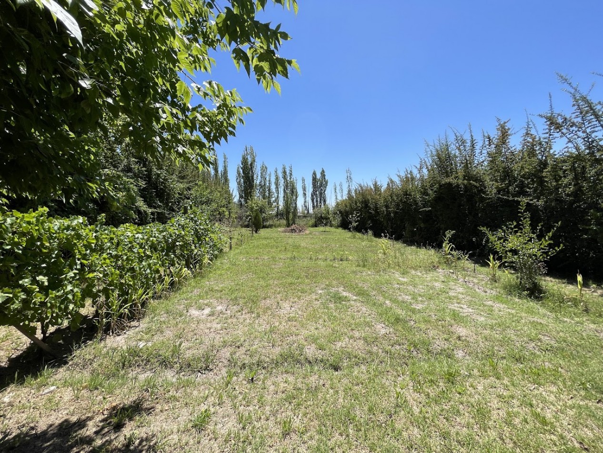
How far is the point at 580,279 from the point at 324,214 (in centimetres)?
2213

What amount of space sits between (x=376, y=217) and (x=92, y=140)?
16.0 meters

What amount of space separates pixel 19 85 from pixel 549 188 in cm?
871

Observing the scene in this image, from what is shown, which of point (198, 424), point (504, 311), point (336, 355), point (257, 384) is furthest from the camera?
point (504, 311)

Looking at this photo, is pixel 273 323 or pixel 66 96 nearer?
pixel 66 96

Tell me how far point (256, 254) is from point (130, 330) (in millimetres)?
5396

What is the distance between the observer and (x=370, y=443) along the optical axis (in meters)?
1.62

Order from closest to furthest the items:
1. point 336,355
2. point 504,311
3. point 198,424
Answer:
1. point 198,424
2. point 336,355
3. point 504,311

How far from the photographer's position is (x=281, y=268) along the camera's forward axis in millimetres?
6348

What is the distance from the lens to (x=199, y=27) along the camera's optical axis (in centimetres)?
191

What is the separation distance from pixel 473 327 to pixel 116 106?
4.34 meters

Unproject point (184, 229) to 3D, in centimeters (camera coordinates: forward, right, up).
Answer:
(514, -255, -6)

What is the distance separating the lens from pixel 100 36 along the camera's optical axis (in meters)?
1.37

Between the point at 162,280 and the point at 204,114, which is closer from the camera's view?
the point at 204,114

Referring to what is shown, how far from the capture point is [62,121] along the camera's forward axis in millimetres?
1696

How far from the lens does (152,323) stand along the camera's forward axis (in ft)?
10.6

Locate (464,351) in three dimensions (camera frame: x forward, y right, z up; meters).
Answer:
(2.70, 1.87, -1.43)

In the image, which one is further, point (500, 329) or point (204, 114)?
point (500, 329)

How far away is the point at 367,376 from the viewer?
229 cm

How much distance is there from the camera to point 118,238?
3.13 meters

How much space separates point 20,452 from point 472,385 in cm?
344

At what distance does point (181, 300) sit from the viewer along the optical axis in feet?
13.4

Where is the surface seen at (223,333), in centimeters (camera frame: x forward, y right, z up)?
(305, -101, -138)
